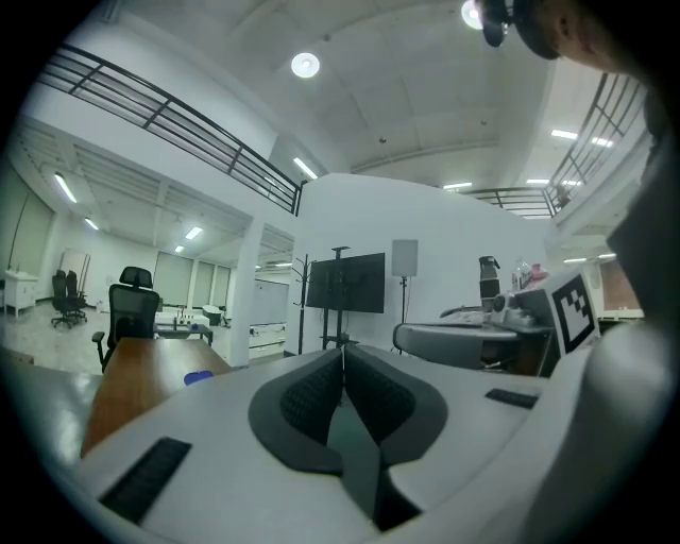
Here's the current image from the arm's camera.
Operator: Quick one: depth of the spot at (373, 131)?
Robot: about 3.93 m
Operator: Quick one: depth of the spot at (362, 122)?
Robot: about 3.68 m
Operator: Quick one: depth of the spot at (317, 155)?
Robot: about 3.79 m
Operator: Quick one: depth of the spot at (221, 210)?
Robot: about 2.42 m
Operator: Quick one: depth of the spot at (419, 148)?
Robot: about 4.28 m
